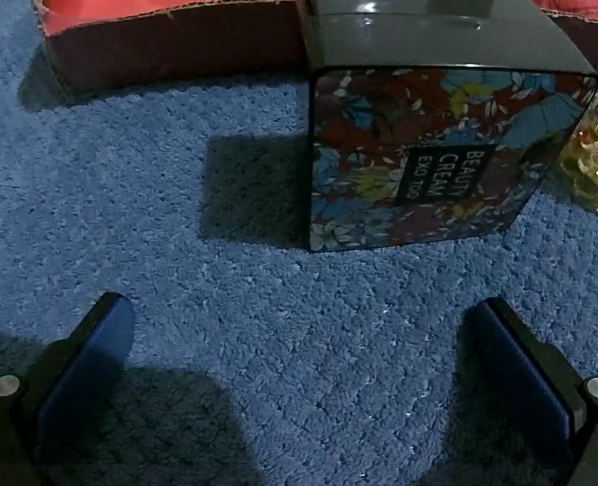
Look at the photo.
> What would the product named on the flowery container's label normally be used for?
Caring for the skin
> The blue blanket seen at 39,184 — depth? No need to be exact. Tell me briefly.
About 129 mm.
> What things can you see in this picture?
A floral-patterned container with a dark top, a cardboard box with a red inside, a shiny yellowish object at the right edge, and two gripper fingers, over a blue textured fabric.
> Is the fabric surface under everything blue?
Yes, the textured fabric is blue.
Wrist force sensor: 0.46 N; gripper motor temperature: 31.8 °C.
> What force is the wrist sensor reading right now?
0.46 N
